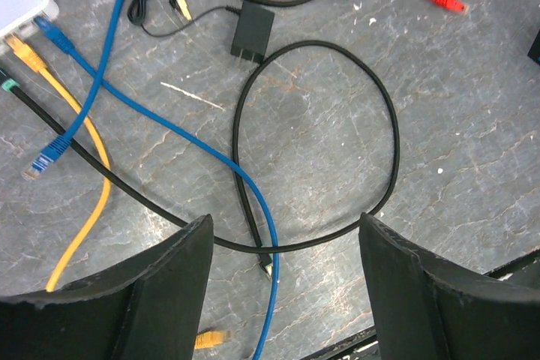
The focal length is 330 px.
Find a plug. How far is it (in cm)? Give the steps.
Pixel: (253, 29)
Edges: (236, 28), (269, 36)
Apparent size = √((269 − 236)² + (36 − 28)²) = 34 px
True size ≈ 3.4 cm
Depth = focal length × true size ÷ apparent size = 330 × 3.4 ÷ 34 = 33.0 cm
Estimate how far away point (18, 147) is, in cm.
30.0
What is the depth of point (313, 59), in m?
0.372
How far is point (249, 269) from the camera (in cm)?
35.2
